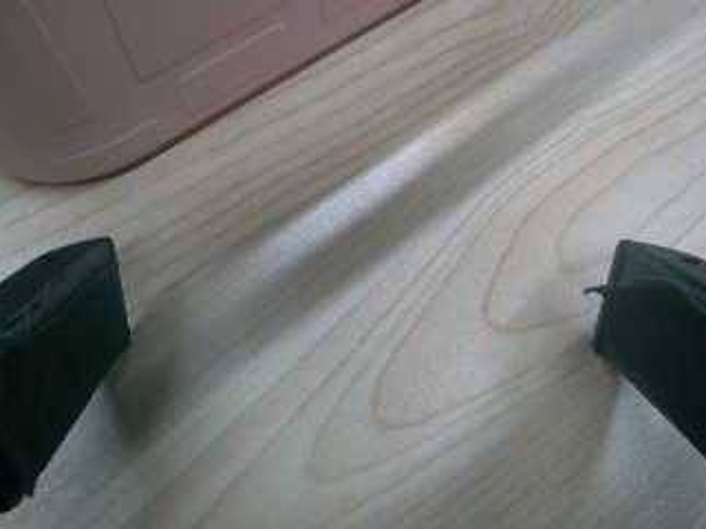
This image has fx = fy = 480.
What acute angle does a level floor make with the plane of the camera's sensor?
23°
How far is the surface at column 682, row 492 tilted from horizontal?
0°
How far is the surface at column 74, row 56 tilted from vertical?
4°
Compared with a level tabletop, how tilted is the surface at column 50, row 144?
87°
